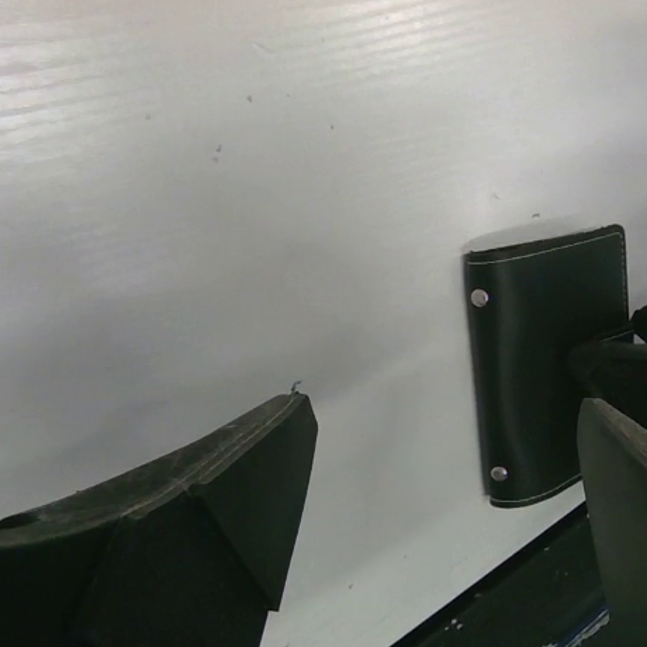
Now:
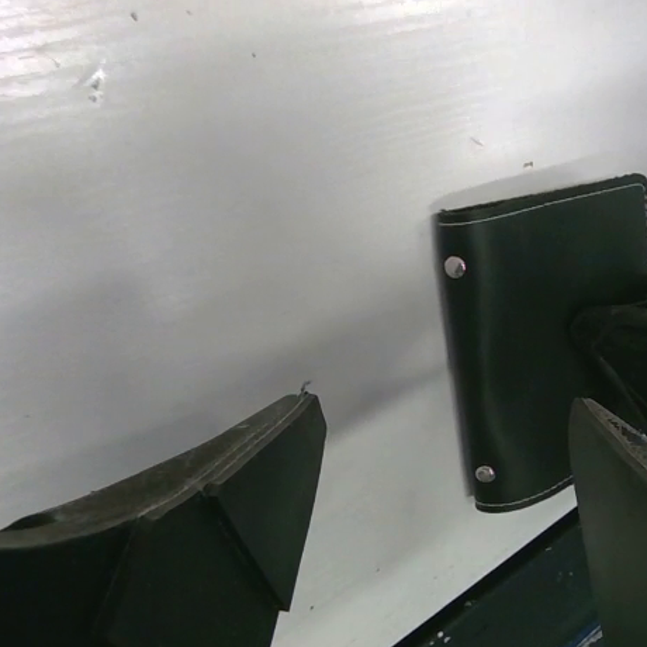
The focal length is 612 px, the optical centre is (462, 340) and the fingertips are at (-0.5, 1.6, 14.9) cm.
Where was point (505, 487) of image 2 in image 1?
[517, 485]
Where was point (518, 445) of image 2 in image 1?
[529, 448]
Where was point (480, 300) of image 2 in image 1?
[501, 326]
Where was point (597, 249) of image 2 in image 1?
[587, 288]
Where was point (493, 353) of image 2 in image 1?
[506, 370]
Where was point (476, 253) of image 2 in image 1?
[499, 287]
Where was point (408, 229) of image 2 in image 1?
[440, 267]
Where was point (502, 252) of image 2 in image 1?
[519, 287]
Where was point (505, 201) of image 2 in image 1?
[521, 245]
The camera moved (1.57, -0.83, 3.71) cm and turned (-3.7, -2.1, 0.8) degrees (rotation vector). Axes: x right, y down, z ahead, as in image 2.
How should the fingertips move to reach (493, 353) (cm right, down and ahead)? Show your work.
In image 1: (506, 370)
Lens distortion: small
With the camera's turn undone = (506, 370) rotated by (3.7, 2.1, -0.8) degrees = (529, 330)
Disparity in x = 529 − 493 = 36 px
Pixels from centre = 529 − 462 = 67 px
Depth = (focal length × move right − pixels from centre × move ahead) / disparity = (612 × 1.57 − 67 × 3.71) / 36 = (960.84 − 248.57) / 36 = 712.27 / 36 = 19.8 cm
Right of the camera = (x − centre x) × depth / focal length = (493 − 462) × 19.8 / 612 = 1.0 cm
Down from the camera = (y − centre y) × depth / focal length = (353 − 340) × 19.8 / 612 = 0.4 cm
From the fingertips = (right, down, depth) − fingertips = (1.0, 0.4, 19.8) − (-0.5, 1.6, 14.9) = (1.5, -1.2, 4.9) cm
Between the fingers? no
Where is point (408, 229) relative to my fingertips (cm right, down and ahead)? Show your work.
In image 1: (440, 267)
Lens distortion: small
With the camera's turn undone = (440, 267) rotated by (3.7, 2.1, -0.8) degrees = (461, 227)
Disparity in x = 461 − 408 = 53 px
Pixels from centre = 461 − 462 = -1 px
Depth = (focal length × move right − pixels from centre × move ahead) / disparity = (612 × 1.57 − (-1) × 3.71) / 53 = (960.84 − (-3.71)) / 53 = 964.55 / 53 = 18.2 cm
Right of the camera = (x − centre x) × depth / focal length = (408 − 462) × 18.2 / 612 = -1.6 cm
Down from the camera = (y − centre y) × depth / focal length = (229 − 340) × 18.2 / 612 = -3.3 cm
From the fingertips = (right, down, depth) − fingertips = (-1.6, -3.3, 18.2) − (-0.5, 1.6, 14.9) = (-1.1, -4.9, 3.3) cm
Between the fingers? no
